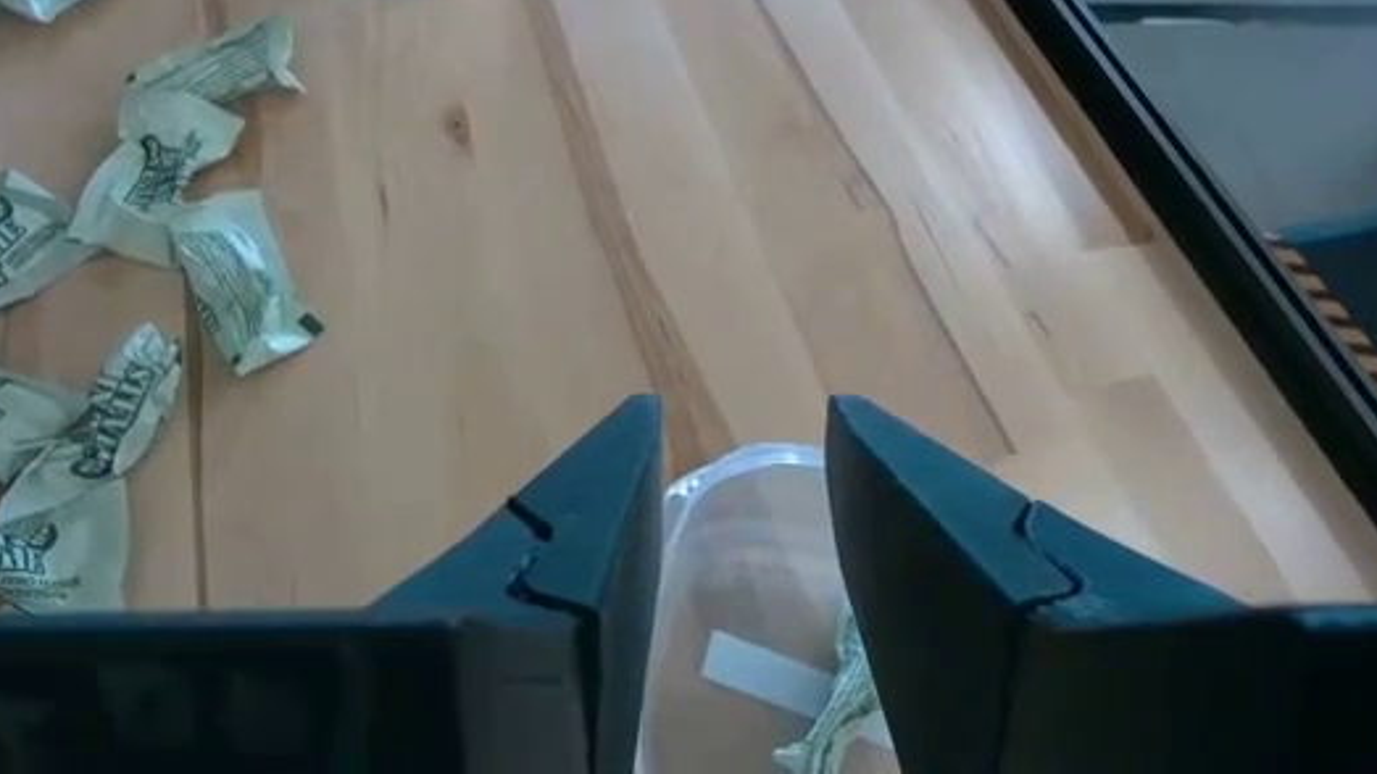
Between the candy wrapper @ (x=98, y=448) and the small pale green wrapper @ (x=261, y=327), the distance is 46 millimeters.
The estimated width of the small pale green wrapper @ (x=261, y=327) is 24 millimeters.
